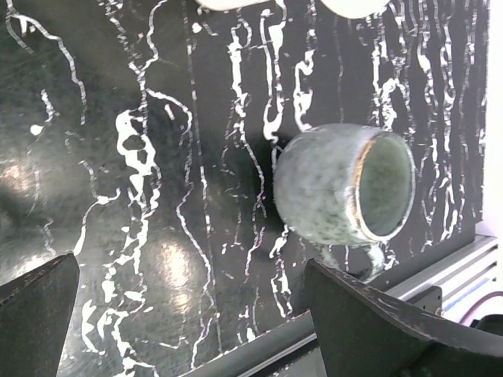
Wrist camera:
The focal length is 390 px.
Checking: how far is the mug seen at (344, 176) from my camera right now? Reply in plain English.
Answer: Somewhere near 26.2 centimetres.
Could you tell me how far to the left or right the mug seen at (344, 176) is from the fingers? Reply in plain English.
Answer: It comes to 9.9 centimetres to the right.
